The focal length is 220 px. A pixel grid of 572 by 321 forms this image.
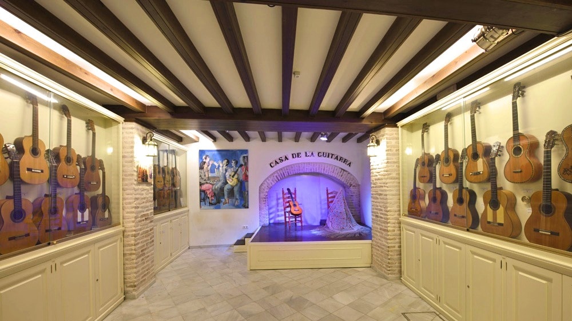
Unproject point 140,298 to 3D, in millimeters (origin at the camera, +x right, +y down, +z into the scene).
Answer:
(-2340, 2229, 3631)

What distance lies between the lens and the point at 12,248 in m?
2.04

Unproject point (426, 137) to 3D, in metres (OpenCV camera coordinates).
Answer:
(2.24, -0.37, 3.58)

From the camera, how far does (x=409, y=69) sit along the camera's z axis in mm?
2475

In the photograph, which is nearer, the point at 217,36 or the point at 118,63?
the point at 217,36

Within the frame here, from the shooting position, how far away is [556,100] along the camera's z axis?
1899 mm

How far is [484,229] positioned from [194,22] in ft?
11.8

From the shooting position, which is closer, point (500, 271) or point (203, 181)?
point (500, 271)

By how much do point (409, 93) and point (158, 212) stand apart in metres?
5.35

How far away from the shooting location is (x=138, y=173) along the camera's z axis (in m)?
3.76

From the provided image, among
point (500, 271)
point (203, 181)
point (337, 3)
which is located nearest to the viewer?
point (337, 3)

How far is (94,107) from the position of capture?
303cm

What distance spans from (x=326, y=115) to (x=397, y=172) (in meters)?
1.71

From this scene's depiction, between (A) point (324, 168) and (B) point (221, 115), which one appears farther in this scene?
(A) point (324, 168)

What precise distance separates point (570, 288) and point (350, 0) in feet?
8.61

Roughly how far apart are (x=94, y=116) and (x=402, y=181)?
200 inches

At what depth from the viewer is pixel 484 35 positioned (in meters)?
1.73

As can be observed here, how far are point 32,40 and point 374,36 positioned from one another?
10.1ft

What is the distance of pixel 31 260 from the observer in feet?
6.91

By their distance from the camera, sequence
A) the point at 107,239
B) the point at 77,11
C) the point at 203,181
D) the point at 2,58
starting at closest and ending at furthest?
the point at 77,11 → the point at 2,58 → the point at 107,239 → the point at 203,181

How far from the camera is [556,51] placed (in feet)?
5.81

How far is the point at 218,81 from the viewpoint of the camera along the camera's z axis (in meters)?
2.94

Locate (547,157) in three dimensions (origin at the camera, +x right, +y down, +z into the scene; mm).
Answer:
(2241, -22, 1927)
